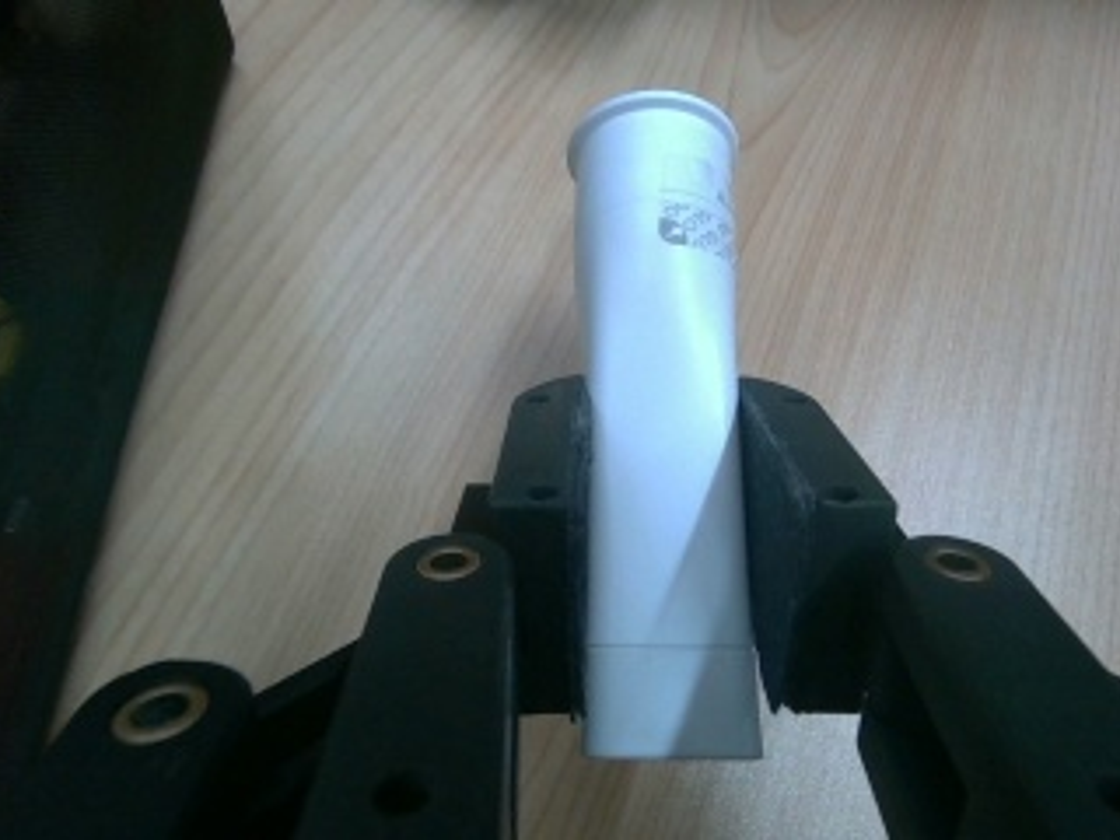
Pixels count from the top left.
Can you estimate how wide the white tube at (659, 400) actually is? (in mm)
18 millimetres
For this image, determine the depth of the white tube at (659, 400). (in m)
0.096 metres
